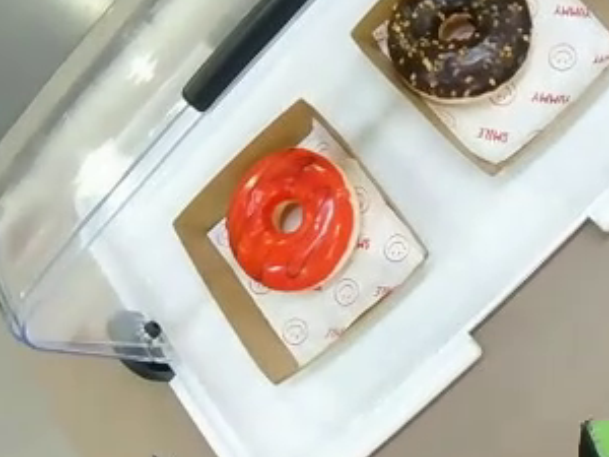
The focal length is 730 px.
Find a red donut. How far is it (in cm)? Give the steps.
Position in the image: (285, 254)
Opposite edges: (243, 270), (342, 171)
Size in the image = √((342 − 243)² + (270 − 171)²) = 140 px
True size ≈ 9.1 cm
Distance from the camera = focal length × true size / size in the image = 730 × 9.1 / 140 = 47.5 cm
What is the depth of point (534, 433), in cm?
41.8
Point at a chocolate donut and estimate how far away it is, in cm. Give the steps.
Position in the image: (461, 23)
Opposite edges: (388, 33), (530, 33)
Size in the image = 530 − 388 = 142 px
True size ≈ 9.0 cm
Distance from the camera = focal length × true size / size in the image = 730 × 9.0 / 142 = 46.3 cm
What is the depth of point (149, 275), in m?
0.53
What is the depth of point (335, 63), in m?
0.50
